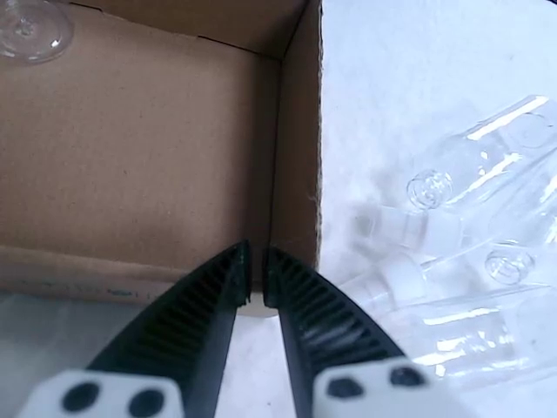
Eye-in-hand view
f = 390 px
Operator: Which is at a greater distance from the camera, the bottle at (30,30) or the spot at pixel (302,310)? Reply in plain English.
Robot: Of the two, the bottle at (30,30) and the spot at pixel (302,310), the farther is the bottle at (30,30).
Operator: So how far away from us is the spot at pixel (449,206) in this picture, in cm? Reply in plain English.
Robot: The distance from the camera to the spot at pixel (449,206) is 23.6 centimetres.
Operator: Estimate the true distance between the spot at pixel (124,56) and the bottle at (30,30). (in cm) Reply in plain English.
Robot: The Euclidean distance from the spot at pixel (124,56) to the bottle at (30,30) measures 4.4 centimetres.
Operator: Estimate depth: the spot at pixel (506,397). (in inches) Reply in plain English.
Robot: The distance between the lens and the spot at pixel (506,397) is 8.0 inches.
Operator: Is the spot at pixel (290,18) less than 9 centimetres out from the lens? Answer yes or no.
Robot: No
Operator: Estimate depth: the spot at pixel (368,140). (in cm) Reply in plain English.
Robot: Relative to the camera, the spot at pixel (368,140) sits at a depth of 25.4 centimetres.
